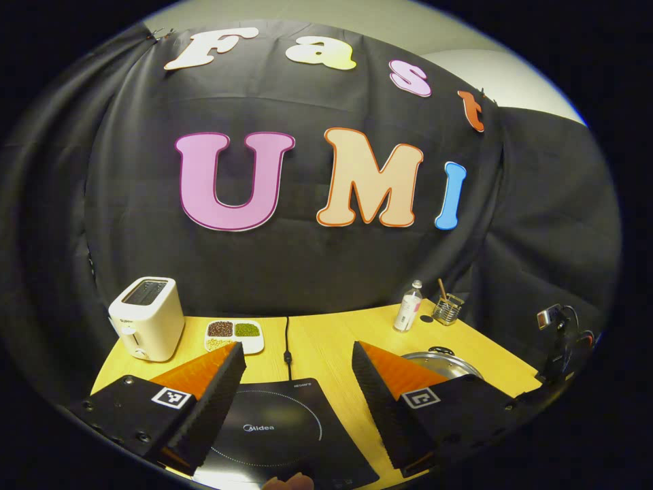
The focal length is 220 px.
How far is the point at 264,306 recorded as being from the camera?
0.613m

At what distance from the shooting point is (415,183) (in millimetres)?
640

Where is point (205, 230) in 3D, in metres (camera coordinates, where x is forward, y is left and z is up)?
(0.494, 0.309, 0.044)

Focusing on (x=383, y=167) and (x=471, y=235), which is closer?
(x=383, y=167)

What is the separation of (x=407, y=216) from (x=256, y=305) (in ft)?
1.864

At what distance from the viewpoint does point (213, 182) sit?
1.519ft

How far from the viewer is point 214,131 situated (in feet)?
1.380

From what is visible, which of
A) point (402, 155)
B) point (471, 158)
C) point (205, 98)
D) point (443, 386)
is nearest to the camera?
point (443, 386)

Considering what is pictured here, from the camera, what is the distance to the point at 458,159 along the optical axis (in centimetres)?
68.2

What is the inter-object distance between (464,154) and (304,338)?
0.964m

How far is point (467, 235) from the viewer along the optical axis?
80.8 cm

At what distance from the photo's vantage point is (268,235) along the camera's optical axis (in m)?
0.551

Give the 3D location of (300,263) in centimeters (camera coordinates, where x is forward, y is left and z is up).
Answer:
(60.5, 7.1, -5.8)

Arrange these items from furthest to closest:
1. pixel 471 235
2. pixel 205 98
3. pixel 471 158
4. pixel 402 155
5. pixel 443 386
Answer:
pixel 471 235
pixel 471 158
pixel 402 155
pixel 205 98
pixel 443 386

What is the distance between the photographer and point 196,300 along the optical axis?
0.538 metres

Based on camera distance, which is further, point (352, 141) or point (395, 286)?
point (395, 286)

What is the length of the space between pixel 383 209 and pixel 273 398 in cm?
60.4

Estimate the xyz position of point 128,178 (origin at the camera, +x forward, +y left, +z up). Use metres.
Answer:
(0.373, 0.522, 0.211)

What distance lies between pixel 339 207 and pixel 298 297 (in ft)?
1.056

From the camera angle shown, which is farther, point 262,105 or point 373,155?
point 373,155

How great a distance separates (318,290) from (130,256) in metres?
0.591

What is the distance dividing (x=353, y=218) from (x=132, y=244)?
0.640m

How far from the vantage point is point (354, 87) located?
1.591 ft
